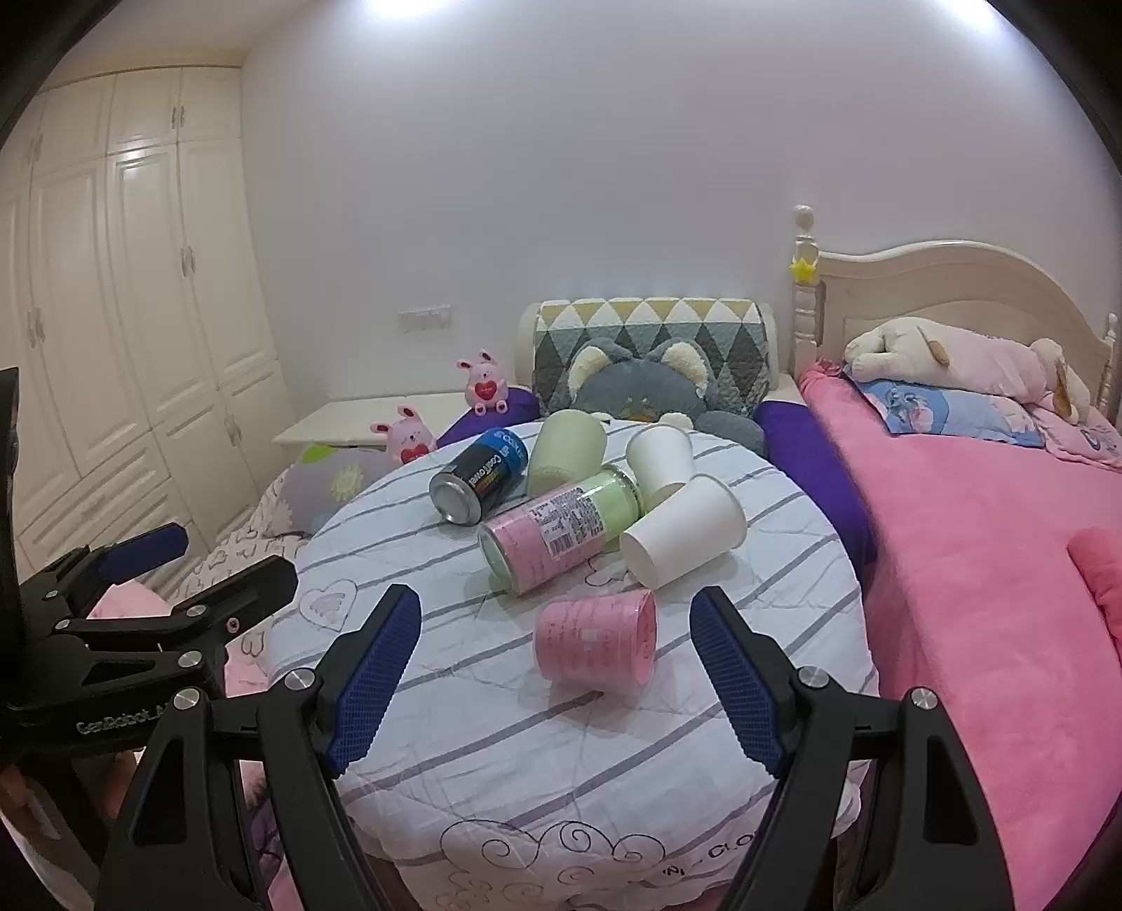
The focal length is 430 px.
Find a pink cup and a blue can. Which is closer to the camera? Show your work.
Pink cup: pixel (597, 643), depth ≈ 23.0 cm
Blue can: pixel (473, 485), depth ≈ 41.2 cm
Comparison: 23.0 < 41.2
Closer: pink cup
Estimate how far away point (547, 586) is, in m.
0.348
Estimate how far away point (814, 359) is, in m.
1.086
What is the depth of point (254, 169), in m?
1.194
